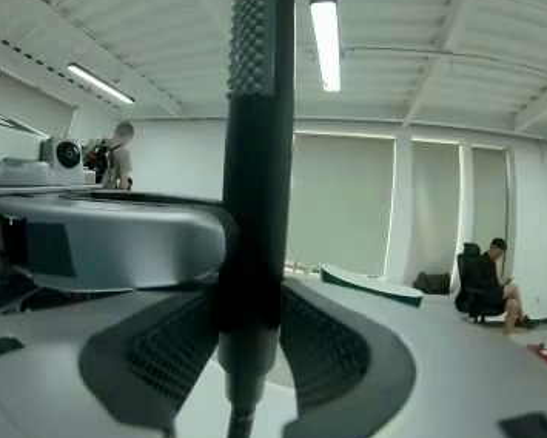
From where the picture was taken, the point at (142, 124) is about 421.4 centimetres away.
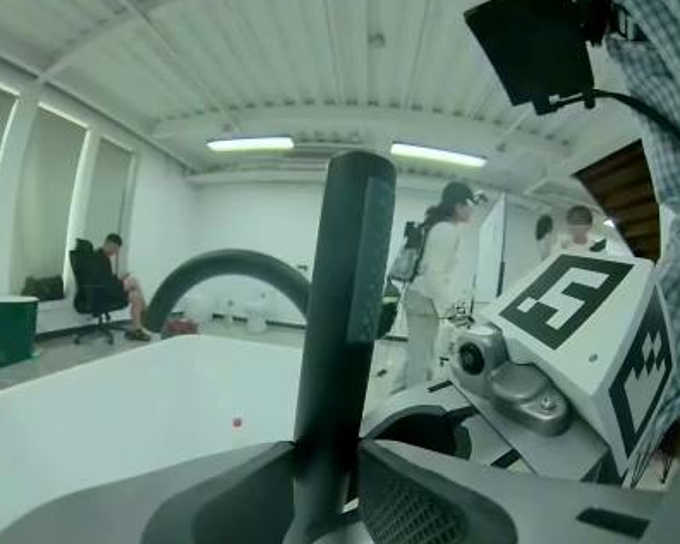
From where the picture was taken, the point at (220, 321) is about 423.2 centimetres away.
